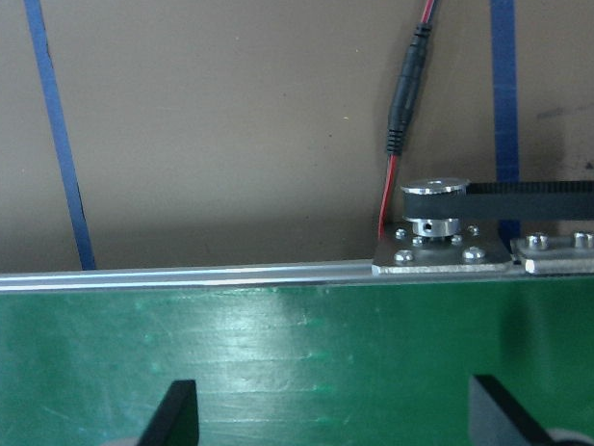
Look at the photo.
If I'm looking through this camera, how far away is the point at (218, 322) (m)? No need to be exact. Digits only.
0.18
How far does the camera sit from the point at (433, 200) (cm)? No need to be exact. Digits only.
17
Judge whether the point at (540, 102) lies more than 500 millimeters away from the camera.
no
